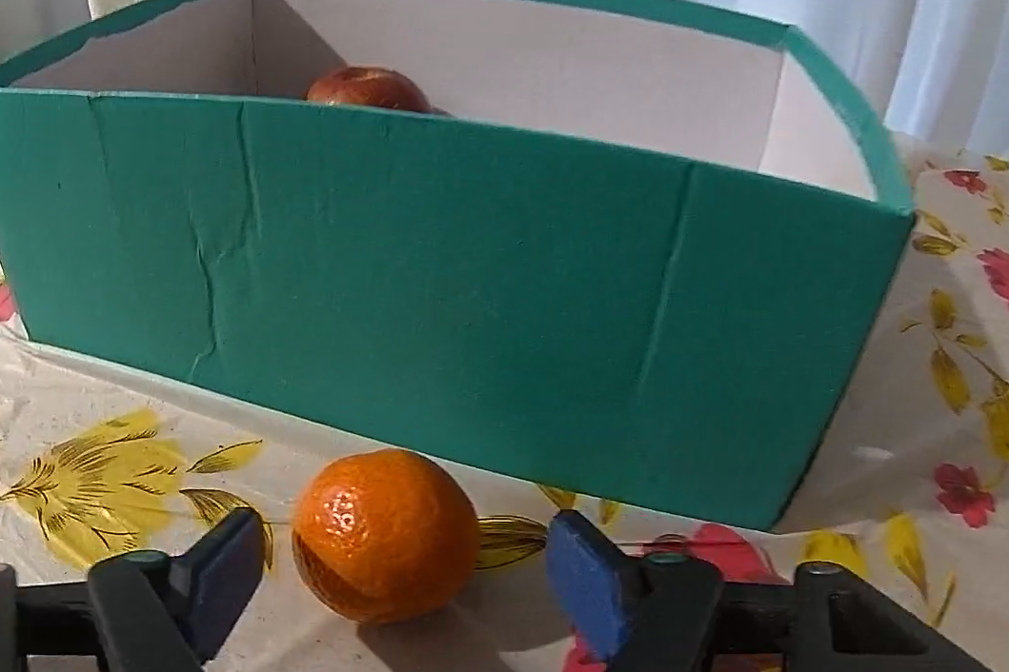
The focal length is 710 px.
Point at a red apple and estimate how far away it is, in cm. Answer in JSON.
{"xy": [367, 88], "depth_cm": 31.7}
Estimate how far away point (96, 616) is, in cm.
7.7
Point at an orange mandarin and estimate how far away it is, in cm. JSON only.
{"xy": [386, 535], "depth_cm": 15.3}
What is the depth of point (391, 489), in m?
0.16
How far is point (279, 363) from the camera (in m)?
0.21
